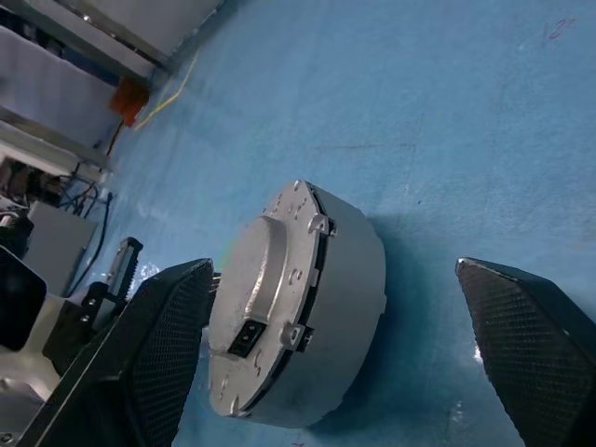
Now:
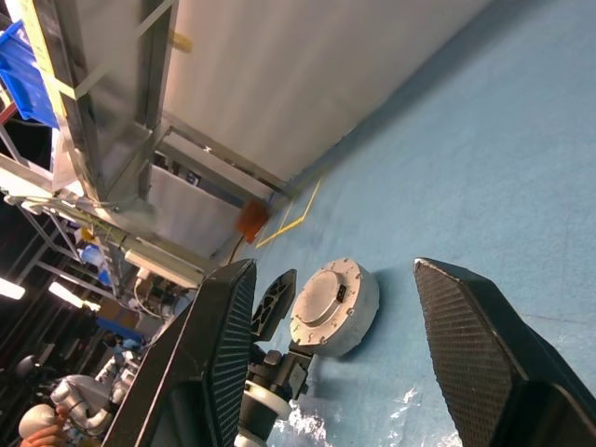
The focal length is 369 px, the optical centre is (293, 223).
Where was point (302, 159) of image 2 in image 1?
[181, 27]
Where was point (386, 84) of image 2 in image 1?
out of view
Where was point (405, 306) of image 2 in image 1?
[252, 163]
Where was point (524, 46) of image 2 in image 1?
out of view
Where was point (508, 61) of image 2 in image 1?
out of view
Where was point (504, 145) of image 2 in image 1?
out of view
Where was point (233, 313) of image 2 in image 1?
on the gripper
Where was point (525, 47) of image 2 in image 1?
out of view
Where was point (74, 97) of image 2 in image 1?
out of view
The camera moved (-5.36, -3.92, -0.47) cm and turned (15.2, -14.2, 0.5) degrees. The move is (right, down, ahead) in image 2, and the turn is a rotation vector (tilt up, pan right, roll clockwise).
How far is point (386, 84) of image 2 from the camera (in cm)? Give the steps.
Match in image 1: out of view, so can't triangulate
Depth by eye ~ 65.0 cm
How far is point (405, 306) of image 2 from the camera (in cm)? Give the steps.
Match in image 1: (252, 163)
Lens distortion: small
Without the rotation = (252, 163) rotated by (-15.2, 14.2, -0.5) degrees = (344, 262)
Disparity in x = 344 - 405 = -61 px
Pixels from centre = 344 - 293 = 51 px
Depth = (focal length * move right - pixels from centre * move ahead) / disparity = (369 * (-5.36) - 51 * (-0.47)) / (-61) = (-1977.84 - (-23.97)) / (-61) = -1953.87 / (-61) = 32.0 cm
